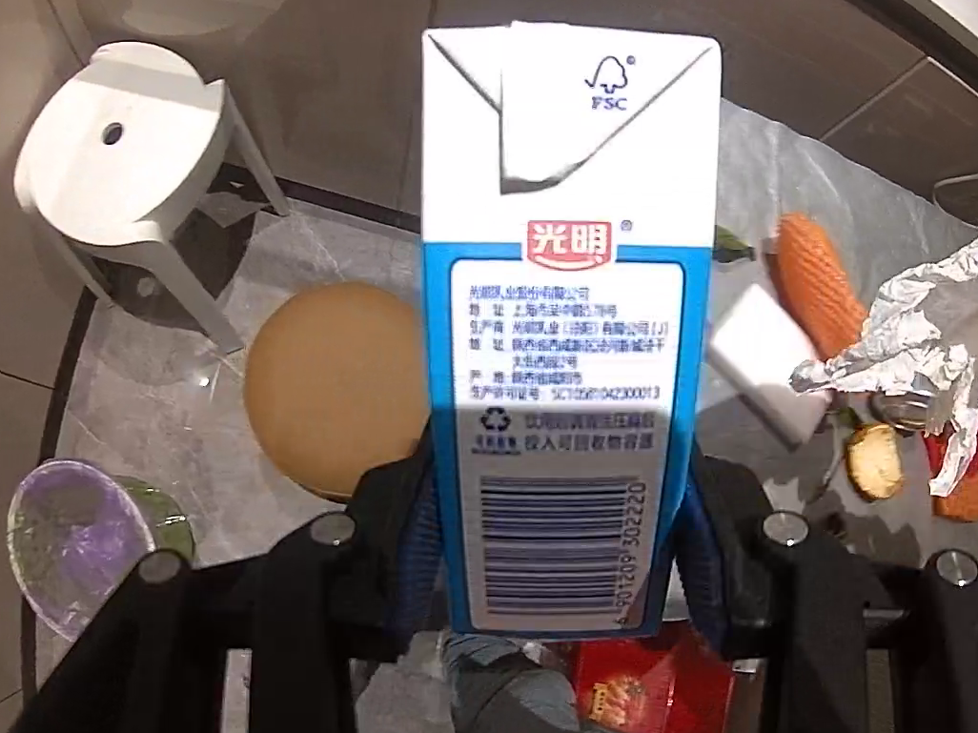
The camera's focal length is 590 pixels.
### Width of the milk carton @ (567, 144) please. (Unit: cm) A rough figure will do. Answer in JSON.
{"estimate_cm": 4}

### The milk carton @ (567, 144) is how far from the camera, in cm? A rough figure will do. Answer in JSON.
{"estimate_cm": 7}

